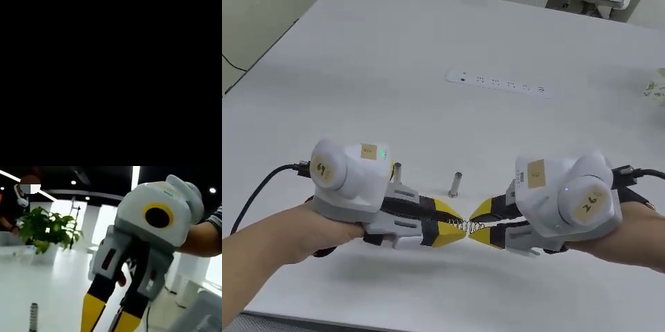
**Pixel (145, 293) vs the potted plant at (46, 229): is the first one nearer the camera?**
yes

**Range to pixel (114, 298)? (Unit: m) Leave out the unit.**
0.480

**Guess how far pixel (146, 279) is from the lens. (Unit: m) Leave out the unit.**
0.143

**Is it more than 0.42 metres from the camera to pixel (39, 220)?**
yes

**Let me know the depth of pixel (178, 305). (Unit: m) Leave out the unit.**
3.158

